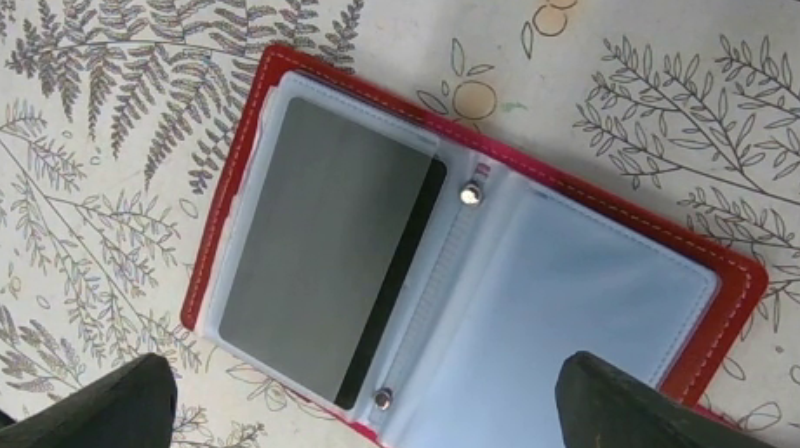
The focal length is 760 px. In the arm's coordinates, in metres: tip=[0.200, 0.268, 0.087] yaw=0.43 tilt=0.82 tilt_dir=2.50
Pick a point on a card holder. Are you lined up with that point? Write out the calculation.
Card holder: at (414, 268)
Where the gripper would land if it went straight down: (487, 299)
Offset right in the picture ≈ -0.023 m
Offset up in the picture ≈ 0.007 m
Picture right, in the arm's axes = (cos(yaw), sin(yaw)) = (cos(0.43), sin(0.43)) = (0.909, 0.417)
Picture up, in the arm's axes = (-sin(yaw), cos(yaw)) = (-0.417, 0.909)
Move = offset right × picture right + offset up × picture up = -0.023 × (0.909, 0.417) + 0.007 × (-0.417, 0.909) = (-0.024, -0.003) m
Target = tip + move = (0.200, 0.268) + (-0.024, -0.003) = (0.176, 0.265) m
Distance to move = √((-0.024)² + (-0.003)²) = 0.024 m
Lined up (within 0.02 m)? 0.024 ≥ 0.02, so no
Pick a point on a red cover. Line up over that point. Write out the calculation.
Red cover: at (743, 276)
Where the gripper would land if it went straight down: (487, 299)
Offset right in the picture ≈ 0.065 m
Offset up in the picture ≈ 0.011 m
Picture right, in the arm's axes = (cos(yaw), sin(yaw)) = (cos(0.43), sin(0.43)) = (0.909, 0.417)
Picture up, in the arm's axes = (-sin(yaw), cos(yaw)) = (-0.417, 0.909)
Move = offset right × picture right + offset up × picture up = 0.065 × (0.909, 0.417) + 0.011 × (-0.417, 0.909) = (0.054, 0.037) m
Target = tip + move = (0.200, 0.268) + (0.054, 0.037) = (0.254, 0.305) m
Distance to move = √(0.054² + 0.037²) = 0.065 m
Already lined up (within 0.02 m)? 0.065 ≥ 0.02, so no
